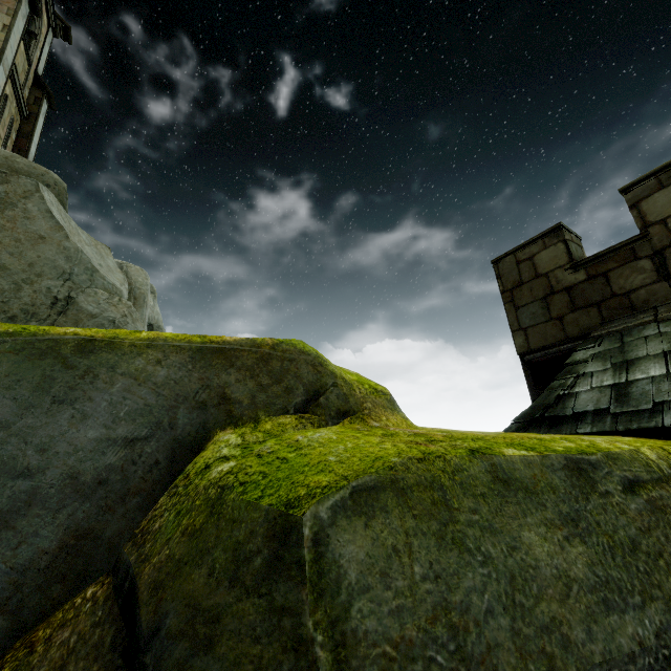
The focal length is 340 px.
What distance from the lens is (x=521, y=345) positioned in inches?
238

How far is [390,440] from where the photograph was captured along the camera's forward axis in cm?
198

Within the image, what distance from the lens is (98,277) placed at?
848 cm

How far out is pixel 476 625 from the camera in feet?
3.83

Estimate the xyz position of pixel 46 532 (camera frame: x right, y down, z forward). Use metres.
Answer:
(-1.60, 1.09, 1.85)

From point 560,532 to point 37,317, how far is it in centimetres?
944

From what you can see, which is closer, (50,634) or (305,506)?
(305,506)

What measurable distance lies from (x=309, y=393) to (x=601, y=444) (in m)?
1.94

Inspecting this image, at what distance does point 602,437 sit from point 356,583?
2115 mm

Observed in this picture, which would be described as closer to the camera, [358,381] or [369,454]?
[369,454]

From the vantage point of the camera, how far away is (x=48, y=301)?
7.41m

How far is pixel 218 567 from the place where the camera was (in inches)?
48.8

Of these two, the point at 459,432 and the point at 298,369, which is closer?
the point at 459,432

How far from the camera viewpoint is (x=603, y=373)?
443 centimetres

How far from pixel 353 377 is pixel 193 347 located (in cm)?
148

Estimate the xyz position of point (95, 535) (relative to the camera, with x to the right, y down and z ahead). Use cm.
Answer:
(-137, 114, 192)

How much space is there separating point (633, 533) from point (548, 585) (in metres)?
0.59

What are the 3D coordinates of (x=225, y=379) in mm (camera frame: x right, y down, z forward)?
(-823, 327, 2520)

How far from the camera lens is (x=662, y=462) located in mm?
1869

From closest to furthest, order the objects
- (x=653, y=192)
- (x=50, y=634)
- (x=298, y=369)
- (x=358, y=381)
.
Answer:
(x=50, y=634) < (x=298, y=369) < (x=358, y=381) < (x=653, y=192)

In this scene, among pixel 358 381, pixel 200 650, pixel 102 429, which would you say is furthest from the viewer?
pixel 358 381

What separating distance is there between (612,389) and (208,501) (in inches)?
189

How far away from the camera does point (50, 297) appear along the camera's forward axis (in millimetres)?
7473
